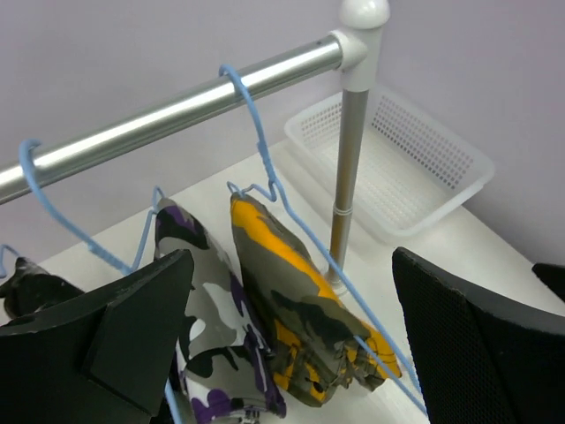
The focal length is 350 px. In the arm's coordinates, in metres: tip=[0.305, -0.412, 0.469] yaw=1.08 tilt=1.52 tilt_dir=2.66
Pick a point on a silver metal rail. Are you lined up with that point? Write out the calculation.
Silver metal rail: at (214, 97)
Where the gripper would land if lowered straight down: (298, 409)
Offset right in the picture ≈ -0.043 m
Offset up in the picture ≈ 0.096 m
Picture right, in the arm's axes = (cos(yaw), sin(yaw)) = (cos(1.08), sin(1.08)) = (0.471, 0.882)
Picture up, in the arm's axes = (-sin(yaw), cos(yaw)) = (-0.882, 0.471)
Move = offset right · picture right + offset up · picture up = -0.043 · (0.471, 0.882) + 0.096 · (-0.882, 0.471) = (-0.105, 0.007) m
Target = tip + move = (0.305, -0.412) + (-0.105, 0.007) = (0.200, -0.405) m
Distance to move = √((-0.105)² + 0.007²) = 0.105 m
Lined up (within 0.02 m)? 0.105 ≥ 0.02, so no
